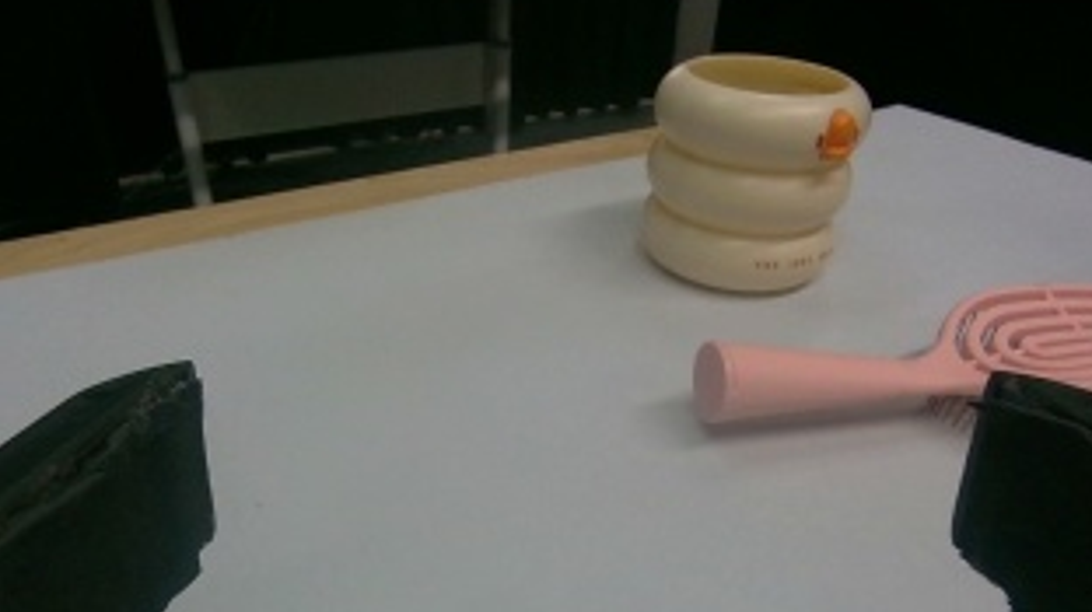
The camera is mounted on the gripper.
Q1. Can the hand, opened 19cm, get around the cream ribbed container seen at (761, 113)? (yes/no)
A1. Yes

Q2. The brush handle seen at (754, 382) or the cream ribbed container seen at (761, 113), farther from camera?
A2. cream ribbed container

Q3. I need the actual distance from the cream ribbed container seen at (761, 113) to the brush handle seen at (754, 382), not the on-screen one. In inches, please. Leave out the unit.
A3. 5.3

